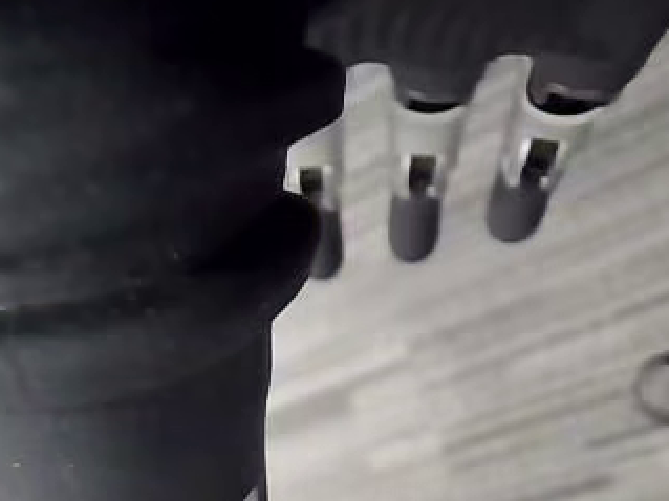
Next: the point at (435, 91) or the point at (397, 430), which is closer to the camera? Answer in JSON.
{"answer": "point at (435, 91)"}

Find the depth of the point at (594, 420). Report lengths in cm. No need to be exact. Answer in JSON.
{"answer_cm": 60}

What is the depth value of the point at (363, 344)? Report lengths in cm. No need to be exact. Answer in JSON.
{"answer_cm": 72}

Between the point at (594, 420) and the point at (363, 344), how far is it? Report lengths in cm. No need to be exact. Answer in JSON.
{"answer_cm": 26}

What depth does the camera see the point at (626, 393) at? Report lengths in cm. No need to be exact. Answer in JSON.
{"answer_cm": 59}

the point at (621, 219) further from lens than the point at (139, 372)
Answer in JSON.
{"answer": true}

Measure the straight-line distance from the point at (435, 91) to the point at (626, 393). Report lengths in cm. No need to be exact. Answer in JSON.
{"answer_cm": 56}

